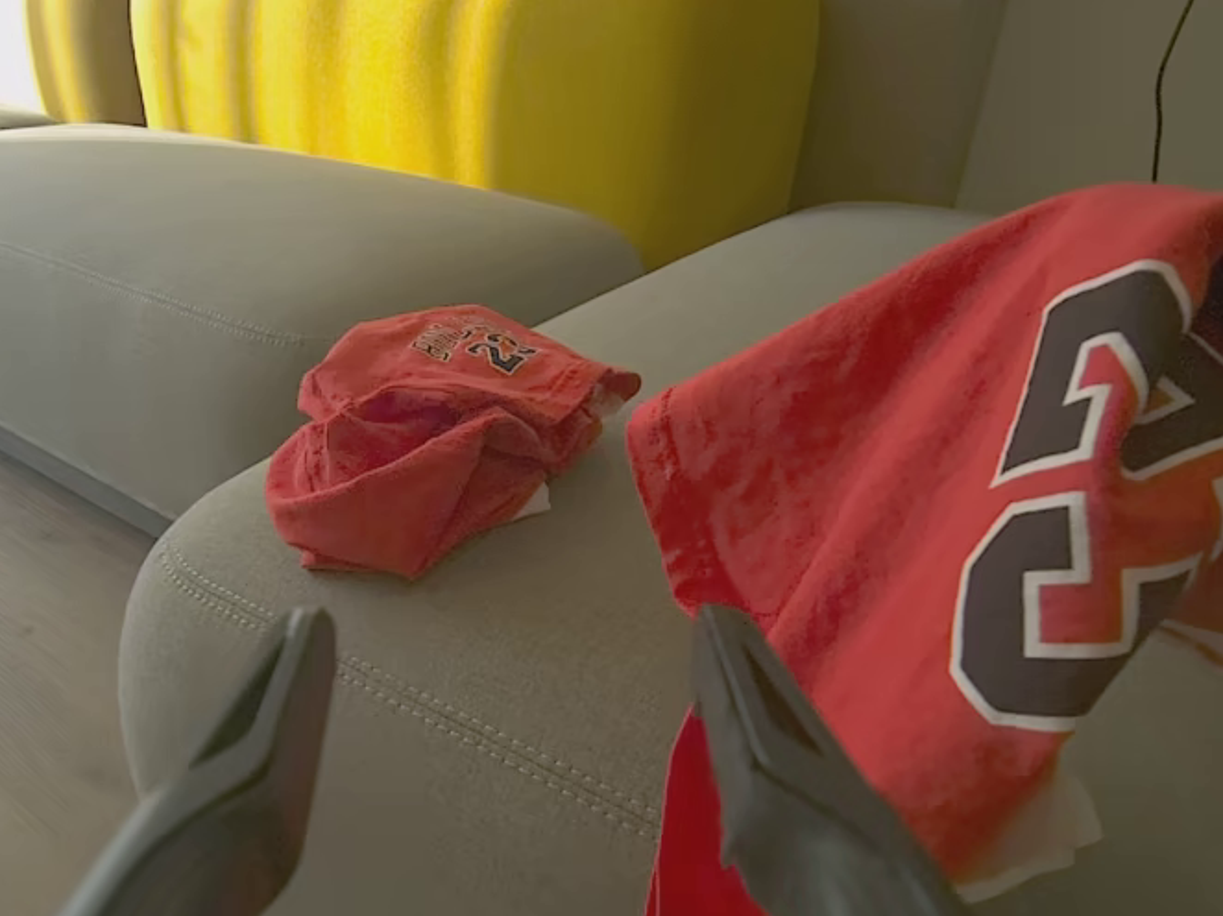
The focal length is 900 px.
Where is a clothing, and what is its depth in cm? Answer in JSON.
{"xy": [457, 409], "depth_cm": 41.8}
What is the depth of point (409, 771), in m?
0.392
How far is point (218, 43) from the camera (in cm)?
145.5
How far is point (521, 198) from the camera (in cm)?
109.9
